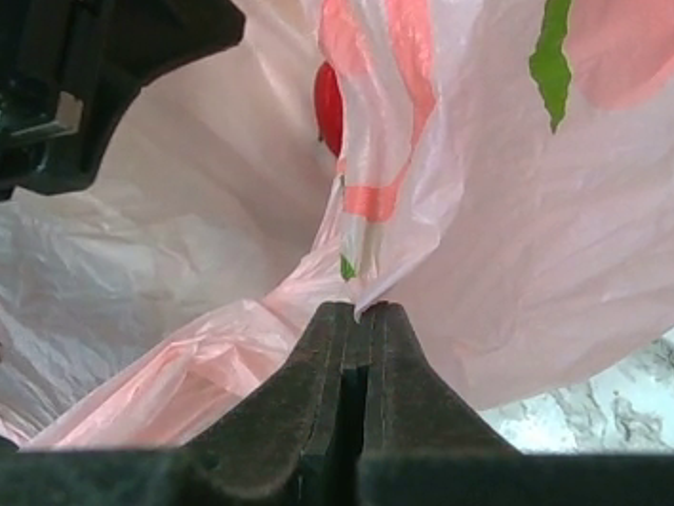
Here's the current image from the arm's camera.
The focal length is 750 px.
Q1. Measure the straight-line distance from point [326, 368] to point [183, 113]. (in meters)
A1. 0.299 m

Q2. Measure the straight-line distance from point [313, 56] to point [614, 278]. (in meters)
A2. 0.215 m

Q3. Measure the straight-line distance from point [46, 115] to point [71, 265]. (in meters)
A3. 0.223 m

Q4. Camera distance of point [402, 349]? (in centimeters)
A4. 11.4 cm

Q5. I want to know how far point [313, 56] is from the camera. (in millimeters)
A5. 364 mm

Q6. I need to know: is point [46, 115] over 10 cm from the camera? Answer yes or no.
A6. yes

